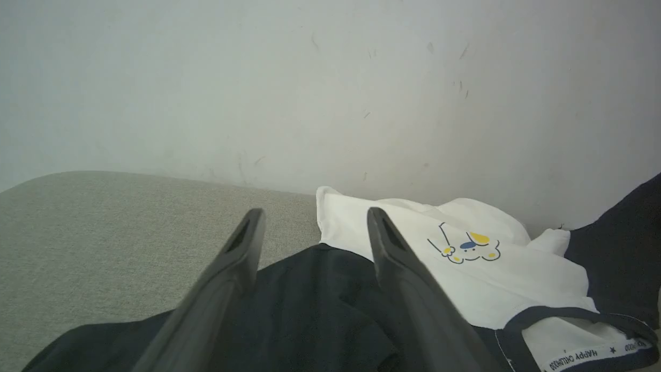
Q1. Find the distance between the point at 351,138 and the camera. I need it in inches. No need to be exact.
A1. 20 inches.

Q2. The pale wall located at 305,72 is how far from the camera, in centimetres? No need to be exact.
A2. 46 centimetres.

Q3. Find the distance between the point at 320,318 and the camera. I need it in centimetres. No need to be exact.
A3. 20 centimetres.

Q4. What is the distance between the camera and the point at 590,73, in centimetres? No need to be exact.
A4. 48 centimetres.

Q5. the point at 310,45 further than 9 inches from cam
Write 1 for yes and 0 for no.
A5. 1

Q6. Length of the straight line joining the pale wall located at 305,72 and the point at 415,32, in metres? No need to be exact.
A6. 0.20 metres.

